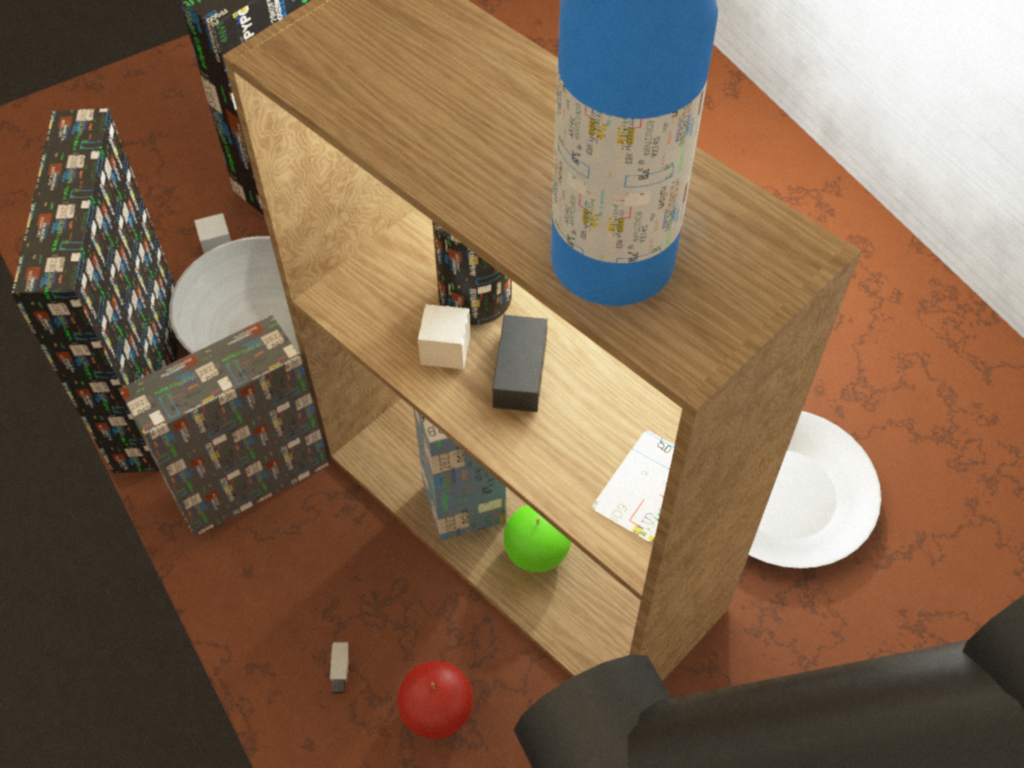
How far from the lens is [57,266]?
103.3 centimetres

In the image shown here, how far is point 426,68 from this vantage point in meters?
0.824

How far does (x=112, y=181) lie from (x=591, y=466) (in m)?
0.548

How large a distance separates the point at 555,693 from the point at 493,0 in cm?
122.4

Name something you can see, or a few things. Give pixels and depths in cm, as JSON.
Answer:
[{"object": "plug", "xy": [339, 666], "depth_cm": 114.9}, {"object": "card", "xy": [638, 487], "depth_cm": 94.7}]

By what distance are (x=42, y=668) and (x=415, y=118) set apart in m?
1.498

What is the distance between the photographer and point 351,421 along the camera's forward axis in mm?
1264

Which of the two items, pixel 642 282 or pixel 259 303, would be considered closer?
pixel 642 282

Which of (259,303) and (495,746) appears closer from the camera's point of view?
(495,746)

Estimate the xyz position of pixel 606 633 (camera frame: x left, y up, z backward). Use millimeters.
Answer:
(-92, -243, -1166)

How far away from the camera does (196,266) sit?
135.9 cm

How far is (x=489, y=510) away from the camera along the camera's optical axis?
47.20 inches

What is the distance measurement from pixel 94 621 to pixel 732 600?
1234 mm

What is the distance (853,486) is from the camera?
125.3cm

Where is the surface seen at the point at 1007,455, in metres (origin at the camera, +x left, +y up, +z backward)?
(-0.533, -0.077, -1.287)

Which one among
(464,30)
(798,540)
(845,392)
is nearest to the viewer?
(464,30)

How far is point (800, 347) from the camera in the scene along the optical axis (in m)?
0.763

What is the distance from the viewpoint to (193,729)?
6.224ft
